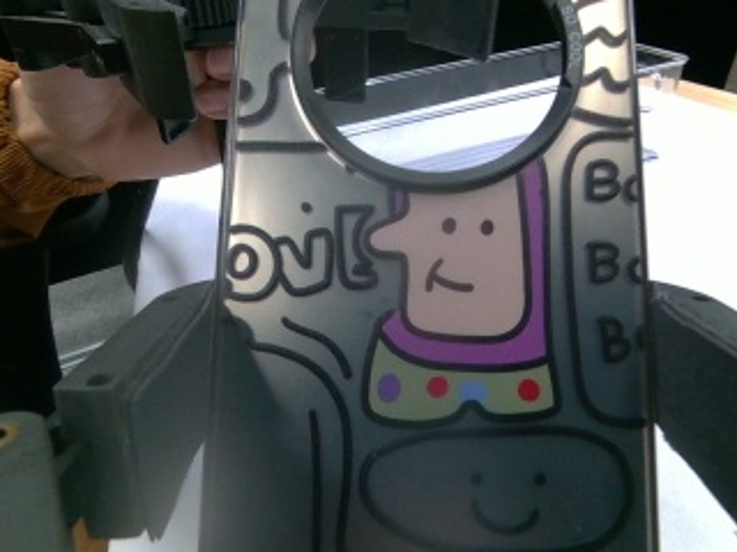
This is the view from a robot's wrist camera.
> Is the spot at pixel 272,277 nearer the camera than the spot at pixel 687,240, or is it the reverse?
spot at pixel 272,277
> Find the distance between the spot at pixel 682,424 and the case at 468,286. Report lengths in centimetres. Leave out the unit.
3.9
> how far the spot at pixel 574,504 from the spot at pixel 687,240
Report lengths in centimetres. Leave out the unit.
27.5
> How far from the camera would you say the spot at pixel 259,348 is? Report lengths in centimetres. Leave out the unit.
8.0
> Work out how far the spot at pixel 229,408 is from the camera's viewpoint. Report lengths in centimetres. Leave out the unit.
8.0
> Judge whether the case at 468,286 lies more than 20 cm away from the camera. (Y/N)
N
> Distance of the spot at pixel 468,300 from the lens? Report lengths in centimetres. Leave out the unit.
7.7
